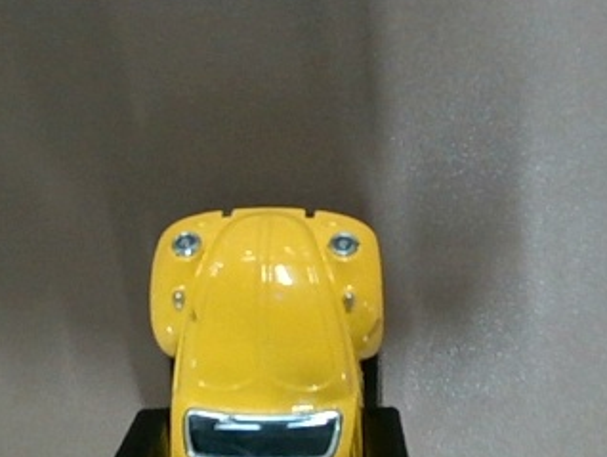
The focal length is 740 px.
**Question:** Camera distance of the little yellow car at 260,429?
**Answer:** 13.4 cm.

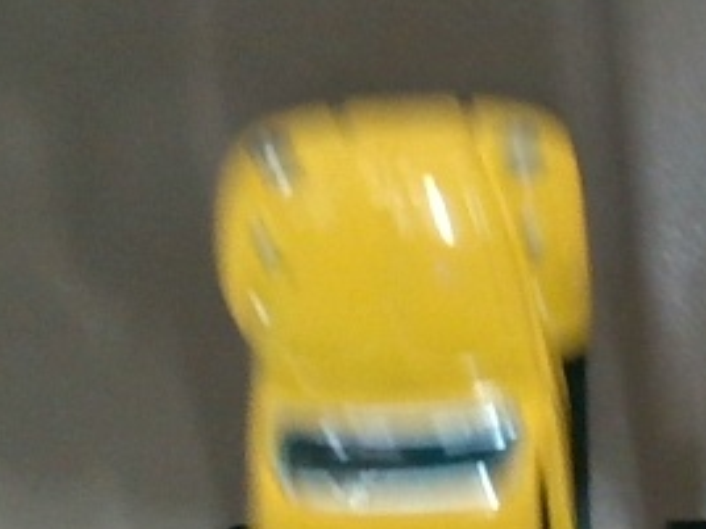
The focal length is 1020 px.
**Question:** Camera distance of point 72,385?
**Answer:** 16.6 cm.

